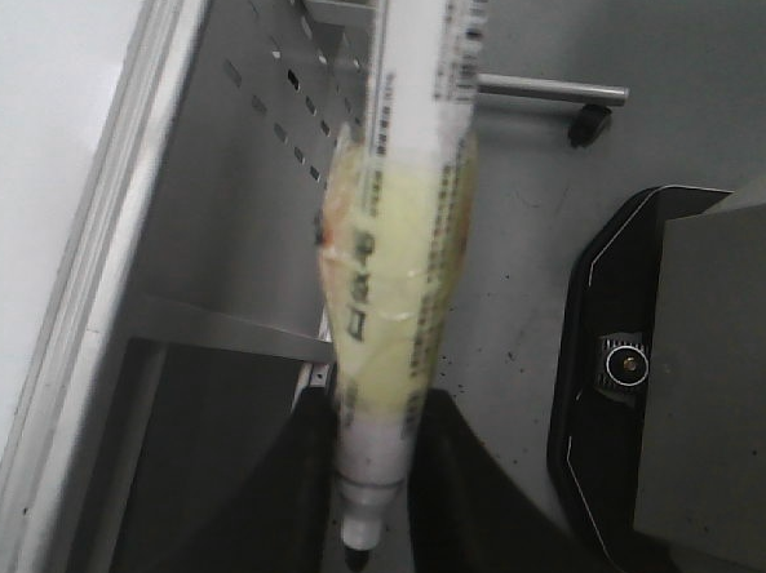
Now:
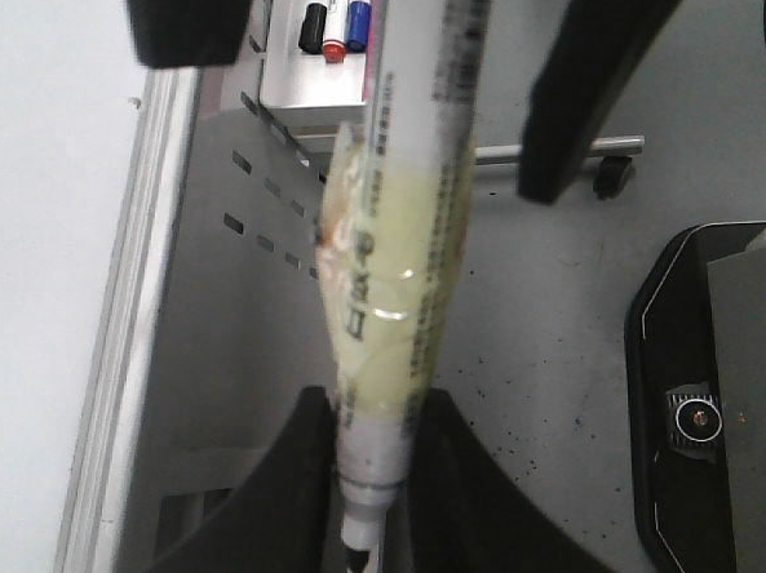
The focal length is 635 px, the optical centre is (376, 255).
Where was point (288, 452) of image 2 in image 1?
on the gripper
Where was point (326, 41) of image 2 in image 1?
out of view
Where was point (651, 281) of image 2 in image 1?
[606, 233]
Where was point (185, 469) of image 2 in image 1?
[155, 314]
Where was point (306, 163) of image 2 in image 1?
[309, 34]
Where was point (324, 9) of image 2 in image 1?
out of view
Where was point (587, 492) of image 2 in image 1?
[506, 420]
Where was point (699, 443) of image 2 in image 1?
[623, 387]
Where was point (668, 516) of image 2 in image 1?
[580, 449]
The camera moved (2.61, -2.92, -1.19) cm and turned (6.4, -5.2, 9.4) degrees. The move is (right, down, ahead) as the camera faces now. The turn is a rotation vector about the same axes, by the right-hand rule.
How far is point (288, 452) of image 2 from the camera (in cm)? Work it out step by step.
In image 1: it moves with the camera, so can't triangulate
Estimated depth ≈ 8.8 cm
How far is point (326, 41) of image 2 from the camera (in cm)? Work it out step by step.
In image 1: out of view, so can't triangulate
Estimated depth ≈ 42.2 cm
